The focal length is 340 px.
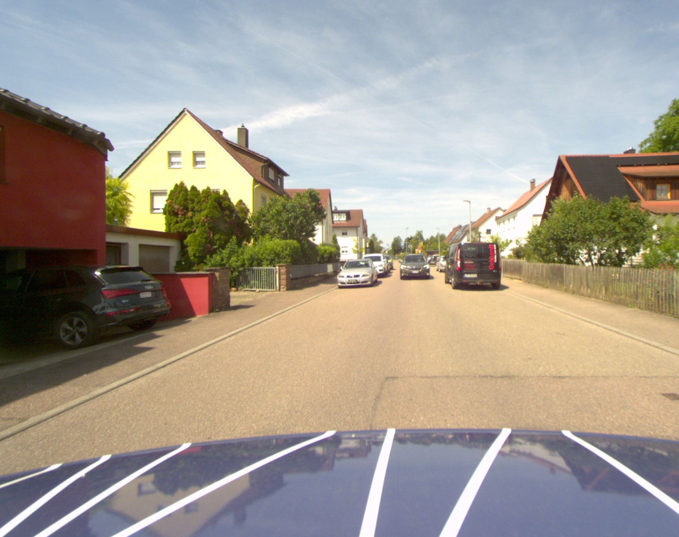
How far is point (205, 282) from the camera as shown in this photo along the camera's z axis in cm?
1007

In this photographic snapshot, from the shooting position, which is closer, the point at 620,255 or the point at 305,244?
the point at 620,255

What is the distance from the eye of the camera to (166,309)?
871 cm

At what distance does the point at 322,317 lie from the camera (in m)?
9.80

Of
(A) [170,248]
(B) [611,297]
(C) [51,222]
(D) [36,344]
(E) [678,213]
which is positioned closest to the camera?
(D) [36,344]

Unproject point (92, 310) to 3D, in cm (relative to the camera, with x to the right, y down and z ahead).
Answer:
(-462, 79, 740)

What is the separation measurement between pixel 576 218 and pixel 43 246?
53.7 ft

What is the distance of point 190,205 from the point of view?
54.5ft

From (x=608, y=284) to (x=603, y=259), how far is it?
143 inches

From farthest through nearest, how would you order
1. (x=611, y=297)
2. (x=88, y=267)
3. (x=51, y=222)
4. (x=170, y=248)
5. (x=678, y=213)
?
(x=678, y=213), (x=170, y=248), (x=88, y=267), (x=51, y=222), (x=611, y=297)

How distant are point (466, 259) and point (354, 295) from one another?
4.89 m

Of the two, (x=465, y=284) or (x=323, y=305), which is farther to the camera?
(x=465, y=284)

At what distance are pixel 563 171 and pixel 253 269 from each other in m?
26.3

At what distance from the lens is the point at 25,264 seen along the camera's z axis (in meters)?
10.6

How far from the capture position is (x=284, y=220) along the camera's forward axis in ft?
58.8

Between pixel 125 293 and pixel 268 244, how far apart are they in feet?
31.6

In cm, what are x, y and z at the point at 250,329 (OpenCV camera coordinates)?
(-203, 144, 869)

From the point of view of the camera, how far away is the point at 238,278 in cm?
1689

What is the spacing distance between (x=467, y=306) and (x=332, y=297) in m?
6.02

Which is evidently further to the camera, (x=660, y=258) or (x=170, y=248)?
(x=170, y=248)

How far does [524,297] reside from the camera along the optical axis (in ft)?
37.3

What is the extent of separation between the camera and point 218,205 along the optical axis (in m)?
16.8

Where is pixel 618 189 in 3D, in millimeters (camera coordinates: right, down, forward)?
(20236, -5654, 21652)
